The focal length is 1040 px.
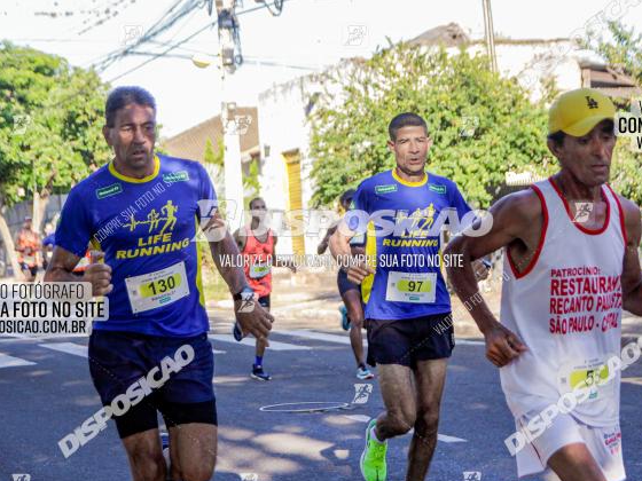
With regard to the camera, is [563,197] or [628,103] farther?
[628,103]

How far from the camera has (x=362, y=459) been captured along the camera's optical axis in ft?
20.1

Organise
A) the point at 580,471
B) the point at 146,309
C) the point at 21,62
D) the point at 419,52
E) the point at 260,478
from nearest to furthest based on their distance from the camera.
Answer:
the point at 580,471 < the point at 146,309 < the point at 260,478 < the point at 419,52 < the point at 21,62

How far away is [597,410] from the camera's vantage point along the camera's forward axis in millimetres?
3829

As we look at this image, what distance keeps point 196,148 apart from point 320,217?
75.1 feet

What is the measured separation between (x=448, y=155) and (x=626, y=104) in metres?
6.52

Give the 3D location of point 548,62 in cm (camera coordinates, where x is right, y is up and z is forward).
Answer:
(637, 499, 2888)

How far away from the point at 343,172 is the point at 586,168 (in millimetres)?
18151

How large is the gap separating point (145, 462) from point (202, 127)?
155 feet

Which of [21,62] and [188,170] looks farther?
[21,62]

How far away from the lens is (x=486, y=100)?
21064mm

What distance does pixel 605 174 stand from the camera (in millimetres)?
3872

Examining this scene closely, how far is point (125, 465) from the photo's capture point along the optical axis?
7680 millimetres

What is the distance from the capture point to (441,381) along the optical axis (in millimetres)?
5717

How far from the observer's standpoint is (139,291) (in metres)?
4.63

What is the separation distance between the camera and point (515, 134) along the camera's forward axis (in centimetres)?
2096

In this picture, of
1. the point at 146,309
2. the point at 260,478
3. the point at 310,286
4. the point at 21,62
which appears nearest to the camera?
the point at 146,309

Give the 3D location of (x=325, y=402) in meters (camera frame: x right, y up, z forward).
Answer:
(0.04, -1.59, 10.16)

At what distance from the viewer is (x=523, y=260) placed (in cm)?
394

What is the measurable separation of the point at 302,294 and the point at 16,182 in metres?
19.6

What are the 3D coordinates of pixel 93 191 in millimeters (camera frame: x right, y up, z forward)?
(-1009, 216, 4642)

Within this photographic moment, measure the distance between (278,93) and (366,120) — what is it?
13275 millimetres

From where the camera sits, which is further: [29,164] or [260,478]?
[29,164]
